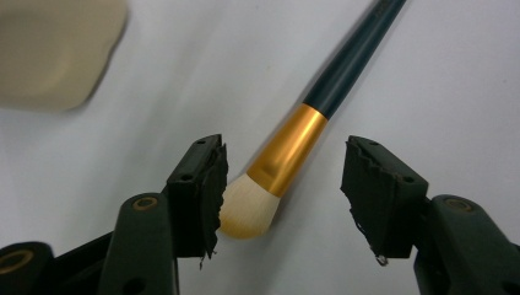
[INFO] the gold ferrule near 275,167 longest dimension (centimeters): 4.5
